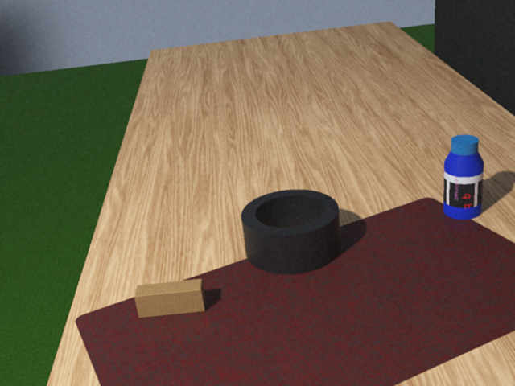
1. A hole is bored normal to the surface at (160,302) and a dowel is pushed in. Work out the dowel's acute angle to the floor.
About 0°.
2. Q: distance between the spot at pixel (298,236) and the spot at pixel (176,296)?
About 14cm.
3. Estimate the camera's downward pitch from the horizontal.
About 26°.
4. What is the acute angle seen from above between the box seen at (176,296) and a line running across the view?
About 1°.
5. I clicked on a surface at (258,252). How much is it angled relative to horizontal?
About 90°.
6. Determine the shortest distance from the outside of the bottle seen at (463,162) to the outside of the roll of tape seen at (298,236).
About 13cm.
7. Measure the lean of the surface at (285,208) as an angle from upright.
About 0°.
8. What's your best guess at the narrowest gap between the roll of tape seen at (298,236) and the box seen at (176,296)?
About 7cm.
